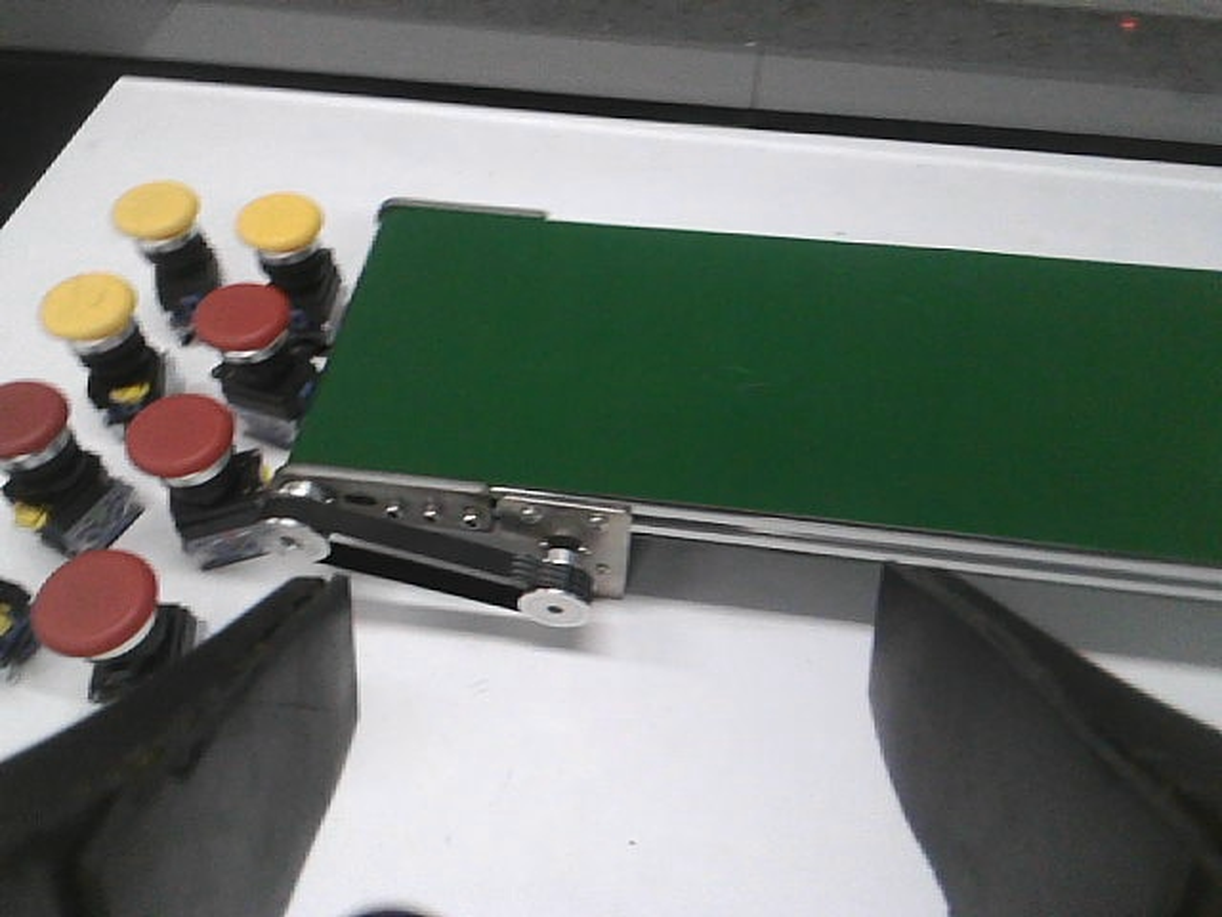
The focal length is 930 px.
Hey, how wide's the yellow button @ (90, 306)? 3.6 cm
